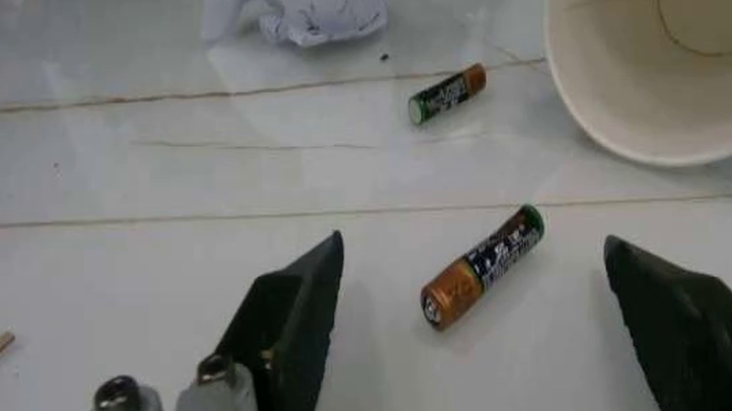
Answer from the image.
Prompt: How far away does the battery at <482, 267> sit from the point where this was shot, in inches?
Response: Approximately 5.0 inches

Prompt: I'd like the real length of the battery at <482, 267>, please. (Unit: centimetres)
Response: Approximately 4.6 centimetres

